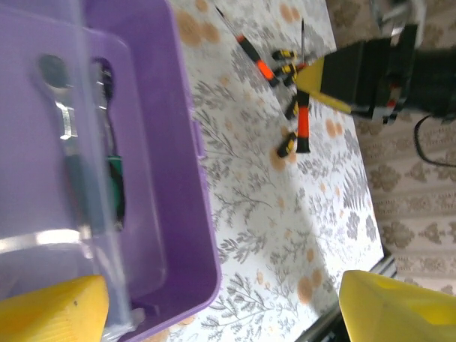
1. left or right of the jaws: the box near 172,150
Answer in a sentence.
From the hand's current position, the box near 172,150 is to the left.
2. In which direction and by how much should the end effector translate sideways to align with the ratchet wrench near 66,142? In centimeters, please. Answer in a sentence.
Centering the tool tip on the ratchet wrench near 66,142 calls for a sideways translation of 12.6 centimeters left.
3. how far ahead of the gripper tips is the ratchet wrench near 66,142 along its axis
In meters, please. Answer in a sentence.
Measured along the approach axis, the fingertips are short of the ratchet wrench near 66,142 by 0.155 meters.
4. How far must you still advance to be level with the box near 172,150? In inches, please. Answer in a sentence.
Only counting the approach direction, the box near 172,150 is forward of the fingertip plane by 7.0 inches.
